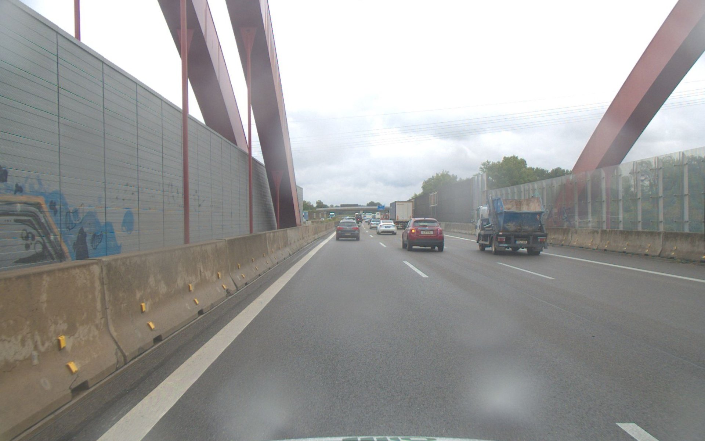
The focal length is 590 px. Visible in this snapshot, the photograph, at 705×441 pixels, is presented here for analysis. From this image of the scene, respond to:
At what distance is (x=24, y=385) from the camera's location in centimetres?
419

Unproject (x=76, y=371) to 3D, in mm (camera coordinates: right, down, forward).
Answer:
(-2306, 1205, 4851)

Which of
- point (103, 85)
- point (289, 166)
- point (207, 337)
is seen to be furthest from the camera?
point (289, 166)

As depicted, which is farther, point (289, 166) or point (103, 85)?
point (289, 166)

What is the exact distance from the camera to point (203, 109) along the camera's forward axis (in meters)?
29.0

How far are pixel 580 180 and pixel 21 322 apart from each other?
37.1 meters

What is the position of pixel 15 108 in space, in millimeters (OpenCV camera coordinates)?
(-5163, -1554, 8928)

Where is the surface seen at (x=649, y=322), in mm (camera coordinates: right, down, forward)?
(4428, 1531, 9020)

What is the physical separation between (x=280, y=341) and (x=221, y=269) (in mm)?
4058

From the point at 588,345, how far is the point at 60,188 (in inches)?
346

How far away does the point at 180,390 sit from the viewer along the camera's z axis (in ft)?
17.4

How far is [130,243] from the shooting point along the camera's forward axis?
44.8ft

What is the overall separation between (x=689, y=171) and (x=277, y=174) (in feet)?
68.0

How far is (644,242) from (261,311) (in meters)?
21.3

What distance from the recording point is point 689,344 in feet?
24.6

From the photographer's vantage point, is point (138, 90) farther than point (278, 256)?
No

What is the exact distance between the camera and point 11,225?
8782 mm

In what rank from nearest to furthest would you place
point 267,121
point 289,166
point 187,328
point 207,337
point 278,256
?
1. point 207,337
2. point 187,328
3. point 278,256
4. point 267,121
5. point 289,166

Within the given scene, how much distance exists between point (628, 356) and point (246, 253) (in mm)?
9024

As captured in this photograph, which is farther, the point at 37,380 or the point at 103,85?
the point at 103,85

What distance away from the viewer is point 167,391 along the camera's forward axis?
17.1 ft

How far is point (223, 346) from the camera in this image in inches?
279

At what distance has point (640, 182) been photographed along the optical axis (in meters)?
28.6
